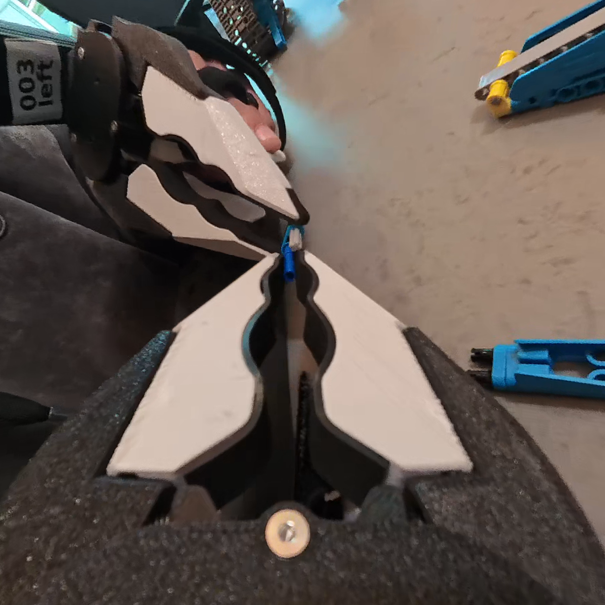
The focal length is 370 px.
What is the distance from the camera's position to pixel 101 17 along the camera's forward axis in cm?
99.2

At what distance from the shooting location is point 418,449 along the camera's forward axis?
2.66 inches

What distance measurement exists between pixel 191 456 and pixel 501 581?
0.159 feet

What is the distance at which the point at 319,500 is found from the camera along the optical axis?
6.25 inches

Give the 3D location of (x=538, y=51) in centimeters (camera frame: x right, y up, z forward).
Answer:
(9.3, 9.9, 14.9)

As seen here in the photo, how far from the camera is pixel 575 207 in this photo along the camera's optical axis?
0.448 ft

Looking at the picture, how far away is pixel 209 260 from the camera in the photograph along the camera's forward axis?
0.27 meters

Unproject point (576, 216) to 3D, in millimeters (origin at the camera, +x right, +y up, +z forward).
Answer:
(98, 31, 135)

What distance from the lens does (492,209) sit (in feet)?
0.52

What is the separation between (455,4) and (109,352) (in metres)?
0.33

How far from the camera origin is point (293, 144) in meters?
0.29

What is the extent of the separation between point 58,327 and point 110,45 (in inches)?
7.50

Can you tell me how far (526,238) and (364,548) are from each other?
5.27 inches

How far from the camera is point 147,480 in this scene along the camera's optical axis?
6.2 cm

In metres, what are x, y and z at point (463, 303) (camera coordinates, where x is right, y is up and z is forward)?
(0.064, 0.000, 0.151)

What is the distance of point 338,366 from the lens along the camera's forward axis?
84 millimetres

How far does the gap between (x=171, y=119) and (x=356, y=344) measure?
0.448 feet
